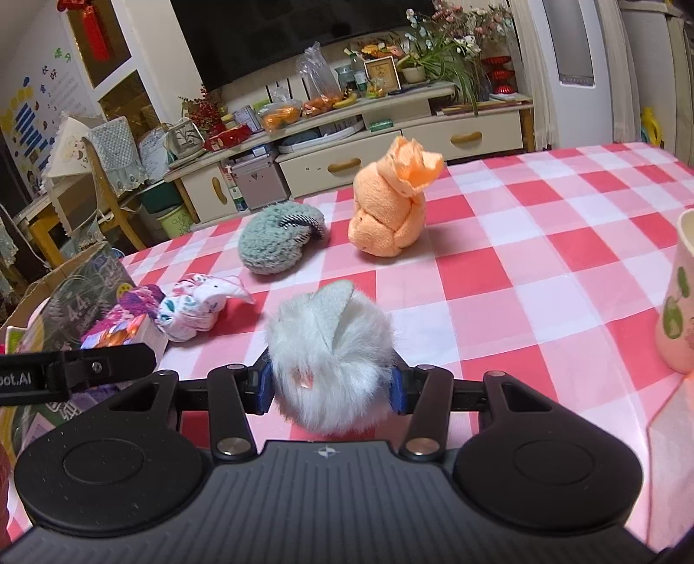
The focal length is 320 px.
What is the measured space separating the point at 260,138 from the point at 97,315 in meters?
1.129

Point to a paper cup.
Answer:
[679,299]

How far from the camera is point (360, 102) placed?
1137 millimetres

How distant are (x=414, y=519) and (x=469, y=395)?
5.0cm

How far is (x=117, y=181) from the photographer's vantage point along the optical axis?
1.318m

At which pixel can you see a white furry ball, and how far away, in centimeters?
[329,355], 9.8 centimeters

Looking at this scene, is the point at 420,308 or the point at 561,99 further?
the point at 561,99

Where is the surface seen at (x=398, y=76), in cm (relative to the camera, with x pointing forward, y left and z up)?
(113.8, -28.5, 81.9)

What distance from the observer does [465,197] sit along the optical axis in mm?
323

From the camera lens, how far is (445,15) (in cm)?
98.2

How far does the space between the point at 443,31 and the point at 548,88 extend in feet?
1.638

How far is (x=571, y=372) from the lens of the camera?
0.139 m

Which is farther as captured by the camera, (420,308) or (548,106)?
(548,106)

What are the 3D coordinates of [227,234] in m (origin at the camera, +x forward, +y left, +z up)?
(0.454, 0.149, 0.057)

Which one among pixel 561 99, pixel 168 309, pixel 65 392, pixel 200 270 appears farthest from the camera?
pixel 561 99

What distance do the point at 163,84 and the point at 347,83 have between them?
99.9 cm

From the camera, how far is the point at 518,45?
3.207 feet

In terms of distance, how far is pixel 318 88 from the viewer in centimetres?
114.9

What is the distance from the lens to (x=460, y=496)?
4.2cm
